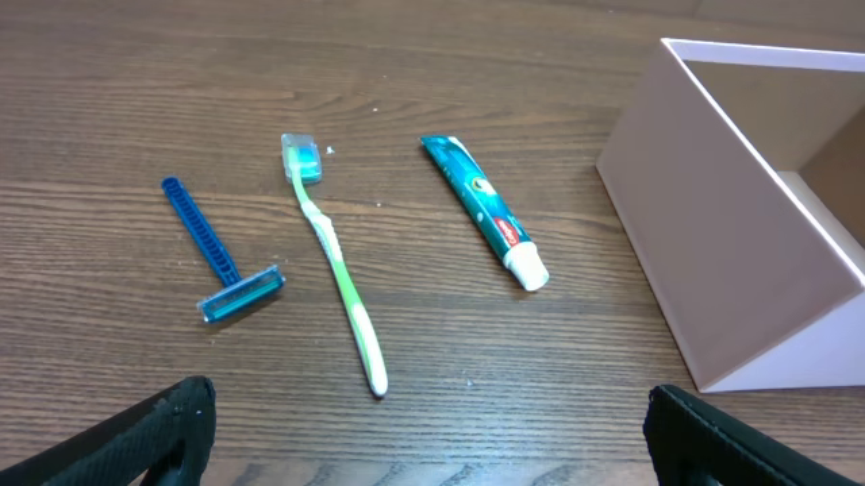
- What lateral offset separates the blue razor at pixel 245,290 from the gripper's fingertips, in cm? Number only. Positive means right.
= -9.9
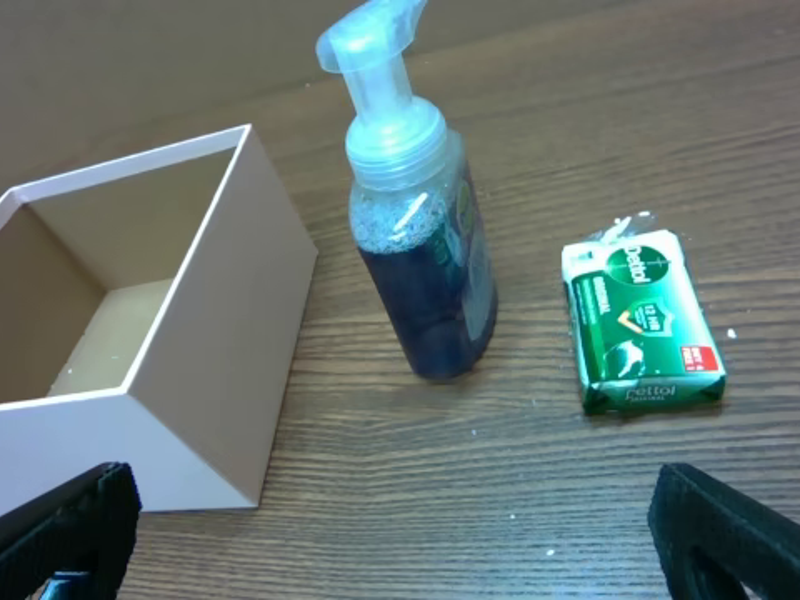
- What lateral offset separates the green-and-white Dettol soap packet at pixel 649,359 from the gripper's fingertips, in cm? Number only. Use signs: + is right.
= +10.8
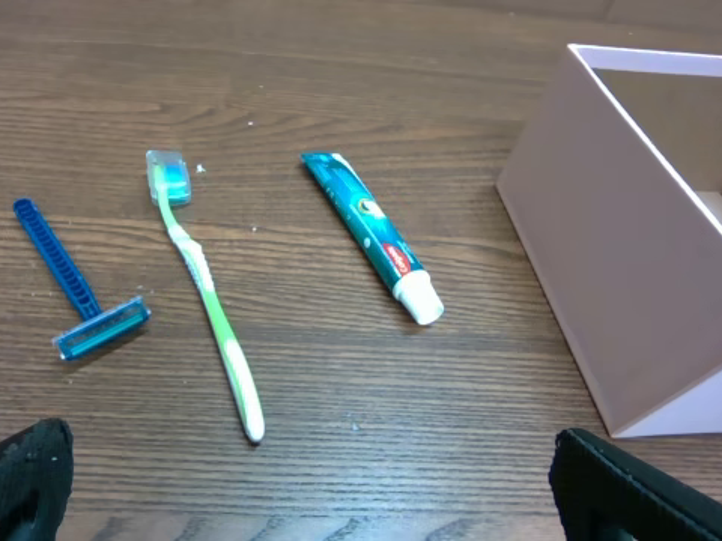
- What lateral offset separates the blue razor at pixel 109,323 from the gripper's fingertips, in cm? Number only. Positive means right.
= -9.8
